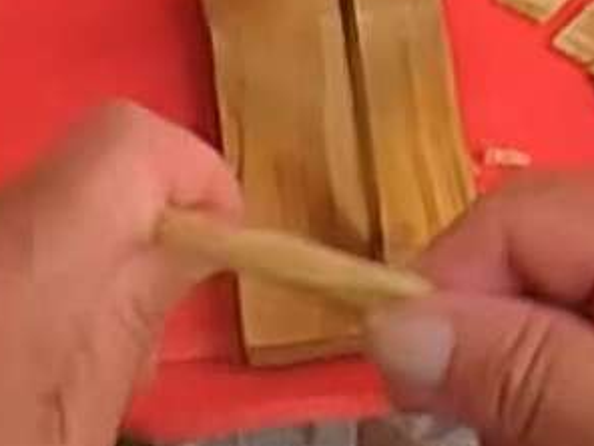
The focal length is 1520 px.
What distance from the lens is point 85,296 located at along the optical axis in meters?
0.272

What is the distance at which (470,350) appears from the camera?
0.787 feet

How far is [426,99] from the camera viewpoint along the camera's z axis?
376 mm

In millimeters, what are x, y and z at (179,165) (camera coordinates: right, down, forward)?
(-22, -11, 284)

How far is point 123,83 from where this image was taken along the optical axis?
15.85 inches

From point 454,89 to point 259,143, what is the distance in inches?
2.08

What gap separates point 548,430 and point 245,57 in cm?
17.9

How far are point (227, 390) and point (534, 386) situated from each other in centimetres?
14.4

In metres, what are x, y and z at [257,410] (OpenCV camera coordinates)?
(-0.009, 0.045, 0.362)

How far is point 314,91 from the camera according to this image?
1.234ft

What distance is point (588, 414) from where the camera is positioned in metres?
0.223

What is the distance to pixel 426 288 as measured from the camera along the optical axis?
0.255 m

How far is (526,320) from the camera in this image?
23.9 centimetres

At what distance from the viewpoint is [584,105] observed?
1.274 ft

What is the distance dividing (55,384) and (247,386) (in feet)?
0.309

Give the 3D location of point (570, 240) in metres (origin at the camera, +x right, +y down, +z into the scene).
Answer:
(0.043, 0.003, 0.240)
